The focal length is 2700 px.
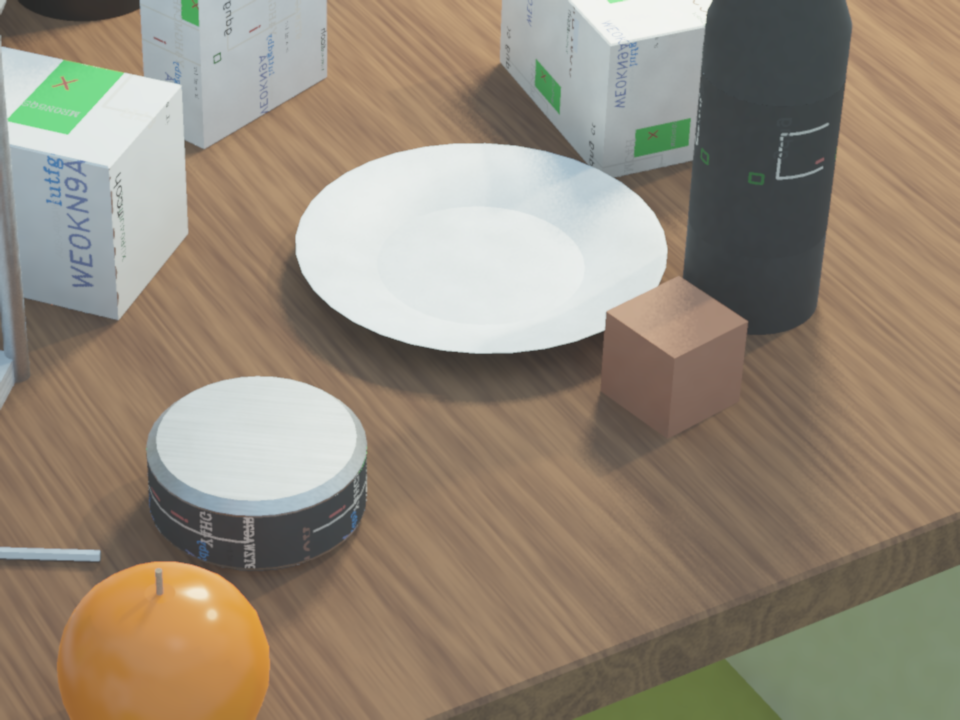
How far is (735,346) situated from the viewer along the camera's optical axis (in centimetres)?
110.4

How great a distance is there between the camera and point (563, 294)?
46.33 inches

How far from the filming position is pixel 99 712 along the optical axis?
0.910 m

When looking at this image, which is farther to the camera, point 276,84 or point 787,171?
point 276,84

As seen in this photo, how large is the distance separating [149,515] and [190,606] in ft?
0.477

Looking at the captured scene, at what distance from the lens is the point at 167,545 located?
1042 mm

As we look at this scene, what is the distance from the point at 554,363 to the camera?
1.143 m

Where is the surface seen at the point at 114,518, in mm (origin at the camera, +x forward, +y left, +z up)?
(1054, 143, -62)

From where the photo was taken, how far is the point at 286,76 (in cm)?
129.9

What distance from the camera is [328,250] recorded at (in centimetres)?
118.4

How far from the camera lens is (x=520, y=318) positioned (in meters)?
1.162

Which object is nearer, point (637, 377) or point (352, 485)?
point (352, 485)

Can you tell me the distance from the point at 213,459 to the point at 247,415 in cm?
3.0

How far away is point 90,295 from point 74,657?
273 mm

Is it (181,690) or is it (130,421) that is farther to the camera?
(130,421)

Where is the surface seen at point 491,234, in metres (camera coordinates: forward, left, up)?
(1.213, -0.005, 0.056)

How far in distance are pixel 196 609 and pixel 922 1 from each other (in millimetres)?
648
